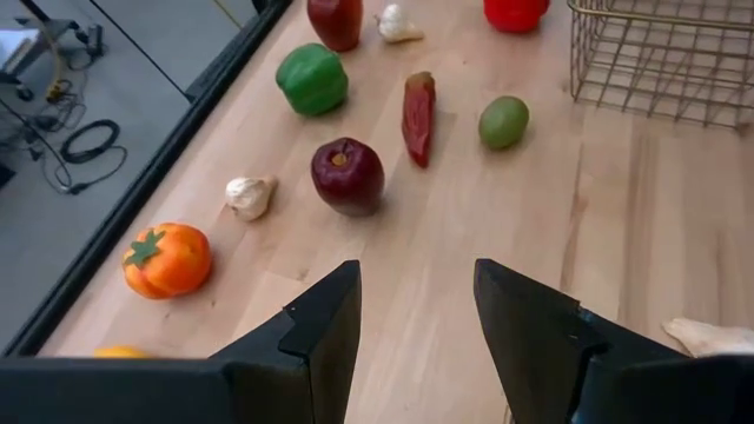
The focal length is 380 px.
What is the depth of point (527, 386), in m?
0.075
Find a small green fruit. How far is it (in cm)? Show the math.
Location: (504, 120)
Edges: (504, 95), (504, 148)
Size in pixels = 148 - 95 = 53 px
True size ~ 5.7 cm
Distance from the camera = focal length * true size / size in pixels = 380 * 5.7 / 53 = 40.9 cm
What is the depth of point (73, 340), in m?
0.407
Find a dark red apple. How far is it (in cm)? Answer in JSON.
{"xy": [348, 174], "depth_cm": 35.5}
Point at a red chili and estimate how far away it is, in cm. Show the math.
Location: (420, 112)
Edges: (403, 118), (432, 120)
Size in pixels = sqrt((432 - 403)**2 + (120 - 118)**2) = 29 px
True size ~ 3.4 cm
Distance from the camera = focal length * true size / size in pixels = 380 * 3.4 / 29 = 44.6 cm
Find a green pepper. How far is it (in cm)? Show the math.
Location: (313, 78)
Edges: (297, 47), (328, 111)
Size in pixels = sqrt((328 - 297)**2 + (111 - 47)**2) = 71 px
True size ~ 8.4 cm
Distance from the camera = focal length * true size / size in pixels = 380 * 8.4 / 71 = 45.0 cm
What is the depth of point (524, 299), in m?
0.077
